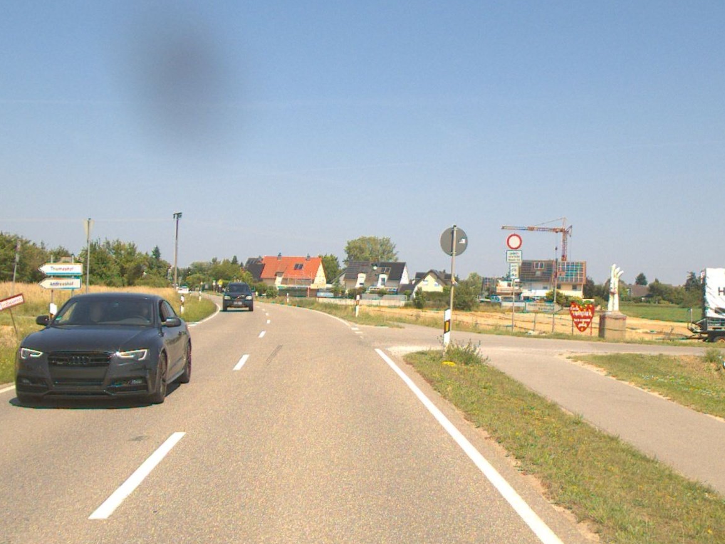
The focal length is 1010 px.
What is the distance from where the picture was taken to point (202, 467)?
854 cm

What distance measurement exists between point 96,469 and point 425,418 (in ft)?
14.8

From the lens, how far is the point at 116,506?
706 centimetres

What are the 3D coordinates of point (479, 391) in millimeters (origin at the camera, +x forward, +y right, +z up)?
(15178, 1753, -1707)

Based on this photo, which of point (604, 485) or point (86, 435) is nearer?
point (604, 485)

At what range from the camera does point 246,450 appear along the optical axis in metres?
9.46

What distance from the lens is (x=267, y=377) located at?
55.0 feet

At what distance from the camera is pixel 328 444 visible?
977 centimetres

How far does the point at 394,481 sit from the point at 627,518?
2.06 meters

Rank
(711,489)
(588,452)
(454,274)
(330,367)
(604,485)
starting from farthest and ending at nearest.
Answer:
(454,274)
(330,367)
(588,452)
(711,489)
(604,485)

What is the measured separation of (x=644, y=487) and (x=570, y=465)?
0.69 metres

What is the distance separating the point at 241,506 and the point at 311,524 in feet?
2.29

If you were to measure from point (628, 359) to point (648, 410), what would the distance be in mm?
10508

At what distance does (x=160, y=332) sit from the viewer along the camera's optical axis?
1395cm

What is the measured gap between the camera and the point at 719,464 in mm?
10523

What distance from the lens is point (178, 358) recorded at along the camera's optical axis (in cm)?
1456

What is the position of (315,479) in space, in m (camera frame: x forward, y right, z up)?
(7.96, -0.37, -1.56)

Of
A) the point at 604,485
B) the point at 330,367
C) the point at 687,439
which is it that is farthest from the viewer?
the point at 330,367

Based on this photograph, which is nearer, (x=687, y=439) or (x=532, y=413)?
(x=687, y=439)

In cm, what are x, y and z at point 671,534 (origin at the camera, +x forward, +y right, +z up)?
(638, 196, -158)

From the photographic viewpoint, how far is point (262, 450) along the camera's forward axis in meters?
9.45

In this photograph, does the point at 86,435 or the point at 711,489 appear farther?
the point at 86,435

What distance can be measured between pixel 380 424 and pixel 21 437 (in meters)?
3.81
